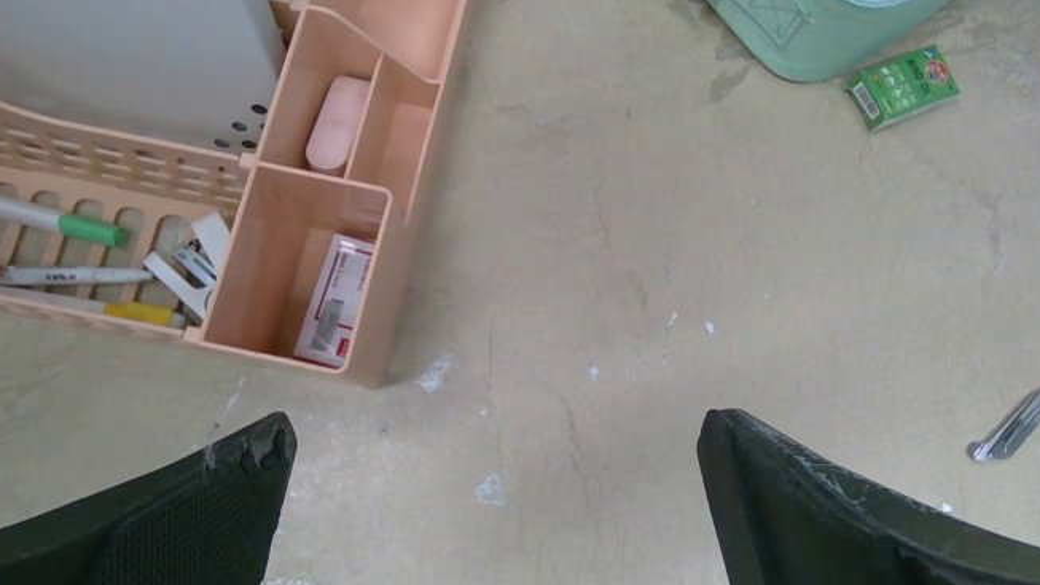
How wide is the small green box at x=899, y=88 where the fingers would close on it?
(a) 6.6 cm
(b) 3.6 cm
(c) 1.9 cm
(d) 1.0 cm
(b)
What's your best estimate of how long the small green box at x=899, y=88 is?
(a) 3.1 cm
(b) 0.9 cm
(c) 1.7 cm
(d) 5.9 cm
(d)
